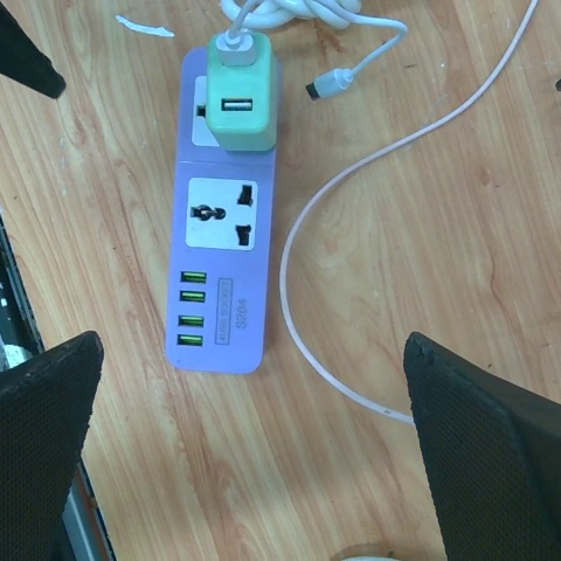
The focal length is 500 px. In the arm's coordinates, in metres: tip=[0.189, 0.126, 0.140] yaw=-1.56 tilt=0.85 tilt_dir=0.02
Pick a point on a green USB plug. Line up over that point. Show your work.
Green USB plug: pixel (243, 84)
Spot straight below the gripper: (260, 314)
Error right in the image ≈ -0.006 m
Error up in the image ≈ 0.094 m
Image right, in the arm's axes = (cos(yaw), sin(yaw)) = (cos(-1.56), sin(-1.56)) = (0.011, -1.000)
Image up, in the arm's axes = (-sin(yaw), cos(yaw)) = (1.000, 0.011)
Move = error right × image right + error up × image up = -0.006 × (0.011, -1.000) + 0.094 × (1.000, 0.011) = (0.094, 0.007) m
New position = tip + move = (0.189, 0.126) + (0.094, 0.007) = (0.283, 0.133) m
Length of the move = √(0.094² + 0.007²) = 0.094 m
Lined up to begin with (within 0.02 m)? 0.094 ≥ 0.02, so no
